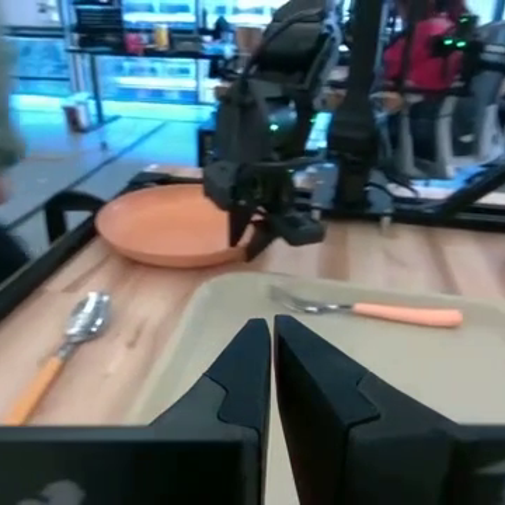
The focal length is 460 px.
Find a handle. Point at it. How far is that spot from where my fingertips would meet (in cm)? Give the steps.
Where the fingertips would meet: at (268, 336), depth ≈ 11.0 cm
Handle: at (441, 317), depth ≈ 47.4 cm
Forward = object depth - fingertip depth = 47.4 - 11.0 = 36.4 cm
Right of the fingertips ≈ 21.5 cm
Down from the fingertips ≈ 4.5 cm
Straight-line distance = √(forward² + right² + down²) = √(36.4² + 21.5² + 4.5²) = 42.5 cm
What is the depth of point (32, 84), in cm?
495.2
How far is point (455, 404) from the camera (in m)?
0.383
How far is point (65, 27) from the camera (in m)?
4.340
